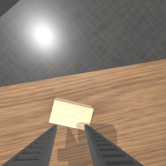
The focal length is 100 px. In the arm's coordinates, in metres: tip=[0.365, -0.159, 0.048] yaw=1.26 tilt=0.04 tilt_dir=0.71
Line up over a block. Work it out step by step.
Block: pixel (71, 113)
Spot straight below the gripper: (69, 114)
Offset right in the image ≈ 0.002 m
Offset up in the image ≈ 0.001 m
Image right, in the arm's axes = (cos(yaw), sin(yaw)) = (cos(1.26), sin(1.26)) = (0.306, 0.952)
Image up, in the arm's axes = (-sin(yaw), cos(yaw)) = (-0.952, 0.306)
Move = offset right * image right + offset up * image up = 0.002 * (0.306, 0.952) + 0.001 * (-0.952, 0.306) = (0.000, 0.002) m
New position = tip + move = (0.365, -0.159) + (0.000, 0.002) = (0.365, -0.157) m
Distance to move = sqrt(0.000^2 + 0.002^2) = 0.002 m
Lined up before moving (within 0.02 m)? 0.002 < 0.02, so yes
